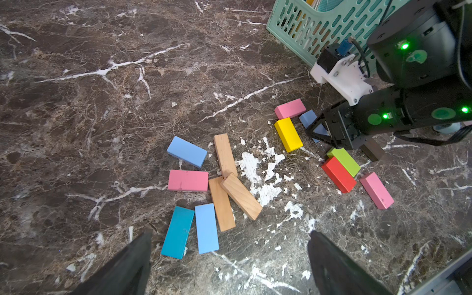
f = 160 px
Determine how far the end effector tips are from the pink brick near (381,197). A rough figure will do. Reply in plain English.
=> Right now, the pink brick near (381,197) is 14 inches from the gripper tips.
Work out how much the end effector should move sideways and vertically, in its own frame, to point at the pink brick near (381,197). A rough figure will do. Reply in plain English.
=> The alignment correction needed for the pink brick near (381,197) in the gripper's own frame is 11 inches right and 5 inches down.
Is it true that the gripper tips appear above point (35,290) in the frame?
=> Yes.
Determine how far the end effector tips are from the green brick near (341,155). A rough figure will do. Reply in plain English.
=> Right now, the green brick near (341,155) is 12 inches from the gripper tips.
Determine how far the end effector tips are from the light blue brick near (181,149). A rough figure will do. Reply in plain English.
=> Right now, the light blue brick near (181,149) is 8 inches from the gripper tips.
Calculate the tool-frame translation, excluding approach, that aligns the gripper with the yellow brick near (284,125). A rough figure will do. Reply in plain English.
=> Aligning the claw with the yellow brick near (284,125) in the tool frame takes 4 inches right and 1 inch down.
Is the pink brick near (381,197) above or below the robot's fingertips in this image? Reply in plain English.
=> In the image, the pink brick near (381,197) is above the robot's fingertips.
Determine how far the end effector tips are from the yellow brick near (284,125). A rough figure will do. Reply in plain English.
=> Right now, the yellow brick near (284,125) is 10 inches from the gripper tips.
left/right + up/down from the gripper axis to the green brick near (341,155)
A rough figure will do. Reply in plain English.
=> The sideways and vertical offset from the gripper's axis to the green brick near (341,155) is 9 inches right and 3 inches down.
